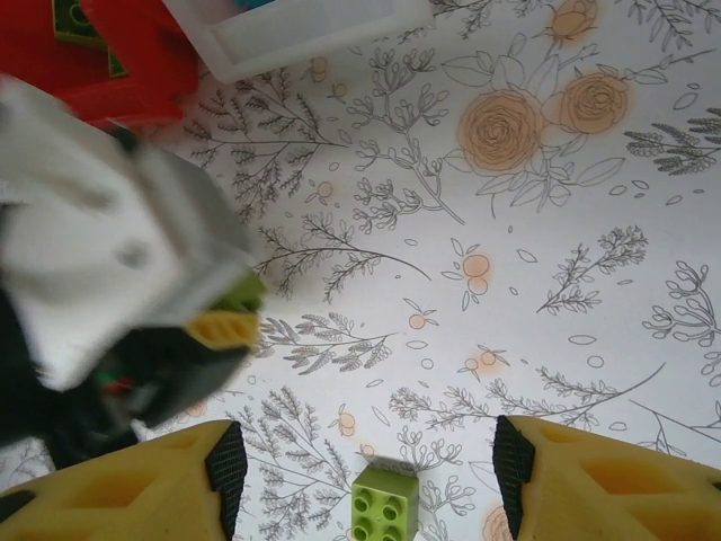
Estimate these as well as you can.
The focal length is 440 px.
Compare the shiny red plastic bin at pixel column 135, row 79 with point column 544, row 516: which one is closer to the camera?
That's point column 544, row 516.
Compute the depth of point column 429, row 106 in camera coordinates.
About 22.2 centimetres from the camera.
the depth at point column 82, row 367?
The camera is 14.1 centimetres from point column 82, row 367.
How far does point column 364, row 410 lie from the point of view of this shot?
Somewhere near 24.9 centimetres.
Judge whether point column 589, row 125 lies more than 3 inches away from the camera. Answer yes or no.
Yes.
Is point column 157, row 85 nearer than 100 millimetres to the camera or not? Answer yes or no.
No.
